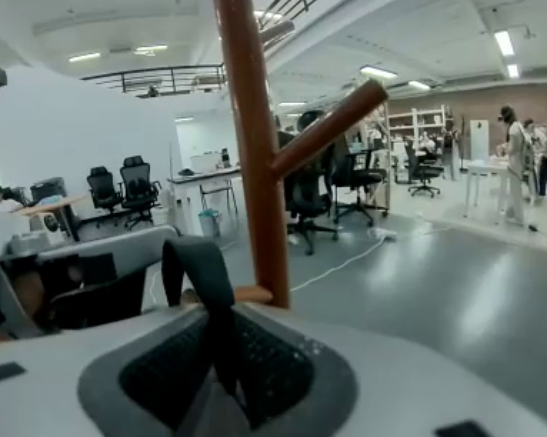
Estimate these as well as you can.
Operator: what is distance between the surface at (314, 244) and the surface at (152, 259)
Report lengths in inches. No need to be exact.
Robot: 80 inches.
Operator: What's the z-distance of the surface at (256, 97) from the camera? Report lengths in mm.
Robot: 141 millimeters.
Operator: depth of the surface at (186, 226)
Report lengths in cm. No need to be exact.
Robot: 253 centimeters.
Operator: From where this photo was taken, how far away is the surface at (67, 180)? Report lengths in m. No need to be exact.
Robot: 2.82 meters.
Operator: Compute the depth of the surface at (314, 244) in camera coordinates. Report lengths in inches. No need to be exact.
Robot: 83 inches.
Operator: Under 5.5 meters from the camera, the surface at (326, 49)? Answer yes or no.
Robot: Yes.
